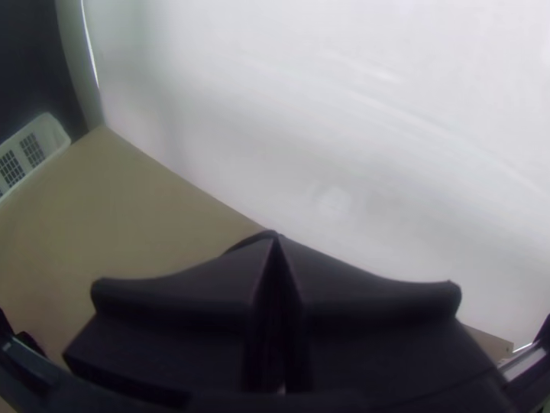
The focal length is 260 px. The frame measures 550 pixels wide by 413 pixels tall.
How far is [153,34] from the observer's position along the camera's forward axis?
1.539ft

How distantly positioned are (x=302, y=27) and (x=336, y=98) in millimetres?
120

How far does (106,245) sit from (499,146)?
67.1 centimetres

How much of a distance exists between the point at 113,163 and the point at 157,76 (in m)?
0.247

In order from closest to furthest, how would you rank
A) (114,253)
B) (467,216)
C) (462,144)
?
(462,144) → (467,216) → (114,253)

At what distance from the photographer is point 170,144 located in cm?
72.0

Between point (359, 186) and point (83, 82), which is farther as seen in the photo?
point (83, 82)

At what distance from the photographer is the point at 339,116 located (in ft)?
1.249

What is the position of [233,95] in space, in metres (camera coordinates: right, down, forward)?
(-0.081, -0.211, 0.470)

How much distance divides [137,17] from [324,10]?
1.602ft

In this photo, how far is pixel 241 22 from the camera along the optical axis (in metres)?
0.350

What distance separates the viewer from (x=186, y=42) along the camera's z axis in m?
0.438

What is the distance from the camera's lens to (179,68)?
0.497 m

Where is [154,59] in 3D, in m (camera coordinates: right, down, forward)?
(-0.302, -0.354, 0.524)

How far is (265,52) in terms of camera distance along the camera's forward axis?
36.9cm

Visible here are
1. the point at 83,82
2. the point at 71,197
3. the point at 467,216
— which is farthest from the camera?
the point at 83,82

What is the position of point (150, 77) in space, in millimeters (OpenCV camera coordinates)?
(-334, -332, 579)

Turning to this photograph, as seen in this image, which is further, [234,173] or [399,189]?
[234,173]

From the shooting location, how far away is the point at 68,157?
566 millimetres

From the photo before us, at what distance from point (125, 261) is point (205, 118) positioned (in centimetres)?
35.3

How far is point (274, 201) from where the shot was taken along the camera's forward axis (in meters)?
0.609

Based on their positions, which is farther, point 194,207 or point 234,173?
point 234,173

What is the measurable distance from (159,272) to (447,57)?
53.1cm
